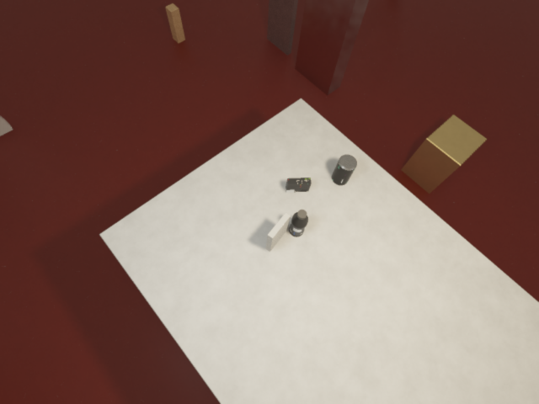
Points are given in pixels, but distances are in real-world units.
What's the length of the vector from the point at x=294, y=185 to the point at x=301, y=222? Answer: 182 mm
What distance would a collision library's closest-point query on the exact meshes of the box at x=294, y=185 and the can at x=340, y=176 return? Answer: 98 mm
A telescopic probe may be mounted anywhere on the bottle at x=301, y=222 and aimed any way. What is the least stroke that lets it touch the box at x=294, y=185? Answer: 124 mm
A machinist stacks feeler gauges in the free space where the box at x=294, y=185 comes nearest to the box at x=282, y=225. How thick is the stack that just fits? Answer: 146 mm
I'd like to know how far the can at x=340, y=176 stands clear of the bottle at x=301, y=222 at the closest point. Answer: 218 mm
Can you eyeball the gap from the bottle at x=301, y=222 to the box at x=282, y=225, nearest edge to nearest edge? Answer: 11 mm
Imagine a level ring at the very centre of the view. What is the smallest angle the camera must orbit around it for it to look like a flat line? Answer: 64°
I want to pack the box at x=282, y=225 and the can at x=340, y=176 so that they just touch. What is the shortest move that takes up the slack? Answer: 275 mm
